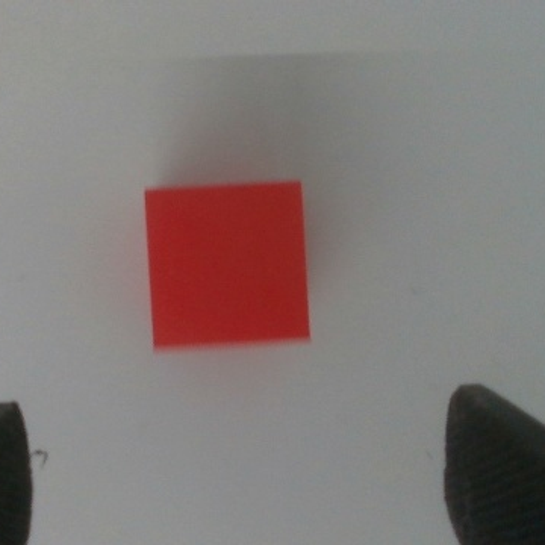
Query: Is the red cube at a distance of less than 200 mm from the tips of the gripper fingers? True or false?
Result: true
